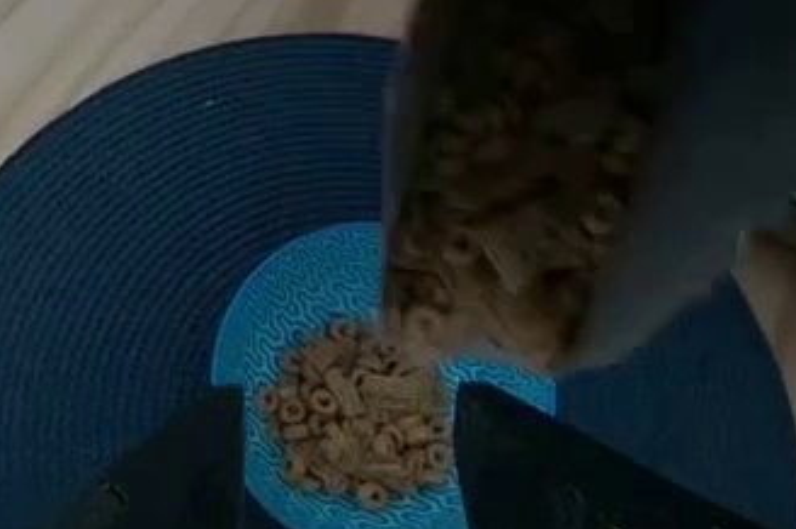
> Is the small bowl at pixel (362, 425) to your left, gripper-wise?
No
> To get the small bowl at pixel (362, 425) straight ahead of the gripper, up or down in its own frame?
down
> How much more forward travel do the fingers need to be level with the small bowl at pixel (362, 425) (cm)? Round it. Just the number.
15
